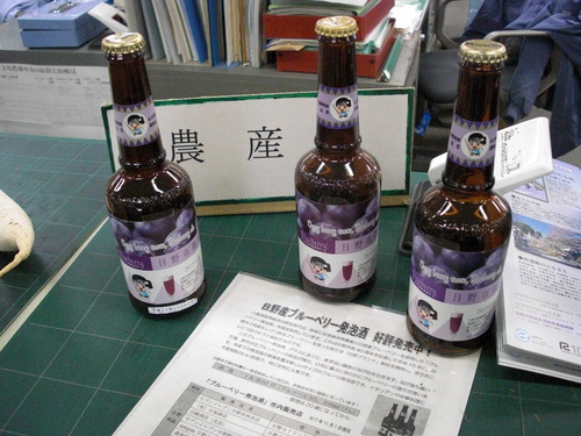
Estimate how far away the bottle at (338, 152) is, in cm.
46.9
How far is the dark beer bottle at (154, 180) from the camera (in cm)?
46.1
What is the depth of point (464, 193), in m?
0.381
